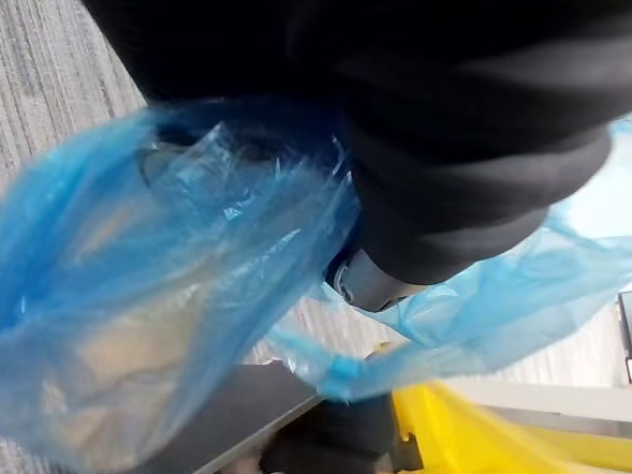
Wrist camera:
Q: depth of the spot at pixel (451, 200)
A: 5.3 centimetres
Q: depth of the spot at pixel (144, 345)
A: 10.9 centimetres
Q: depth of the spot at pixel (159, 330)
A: 10.8 centimetres
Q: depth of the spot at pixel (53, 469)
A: 45.0 centimetres
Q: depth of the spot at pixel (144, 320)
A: 10.7 centimetres
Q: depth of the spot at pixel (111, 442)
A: 12.6 centimetres
